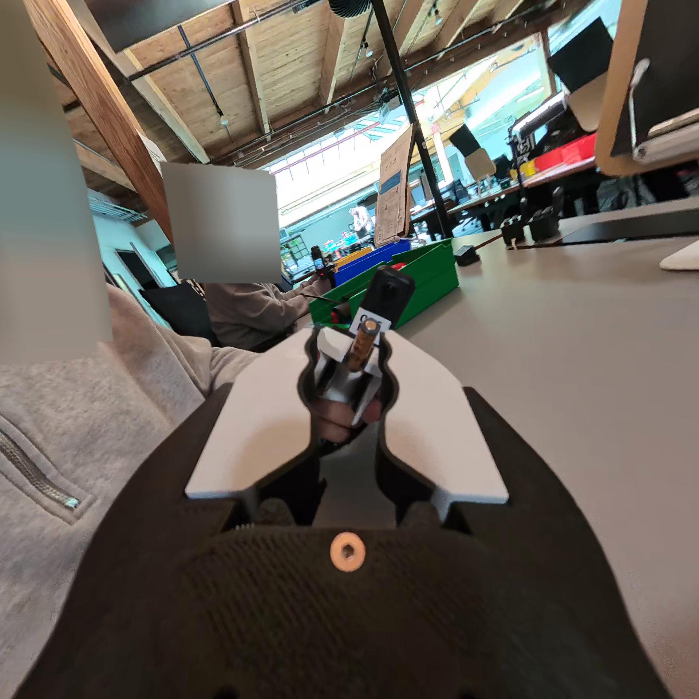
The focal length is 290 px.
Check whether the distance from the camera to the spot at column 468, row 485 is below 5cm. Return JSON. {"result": false}
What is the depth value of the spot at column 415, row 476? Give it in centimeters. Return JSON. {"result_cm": 6.8}
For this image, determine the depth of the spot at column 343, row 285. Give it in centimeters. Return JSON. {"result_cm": 72.6}
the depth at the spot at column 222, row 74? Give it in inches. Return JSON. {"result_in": 150.7}
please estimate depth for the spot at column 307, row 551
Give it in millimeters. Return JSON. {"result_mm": 51}
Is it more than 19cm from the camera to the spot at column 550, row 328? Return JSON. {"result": true}
